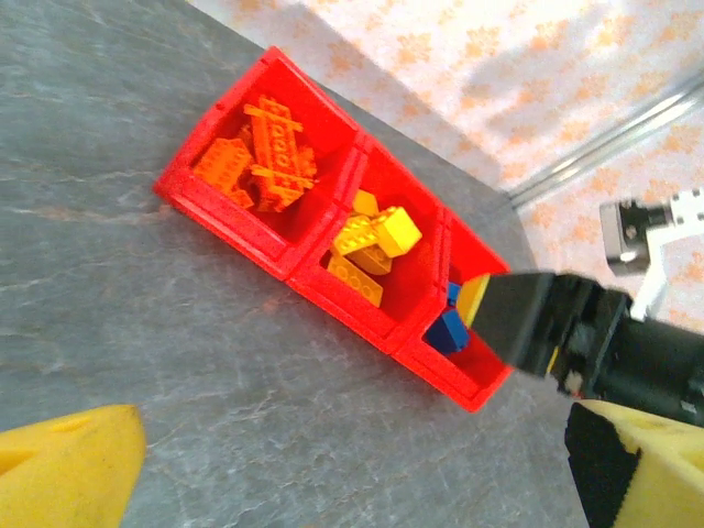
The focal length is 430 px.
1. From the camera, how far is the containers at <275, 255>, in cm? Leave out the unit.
34.2
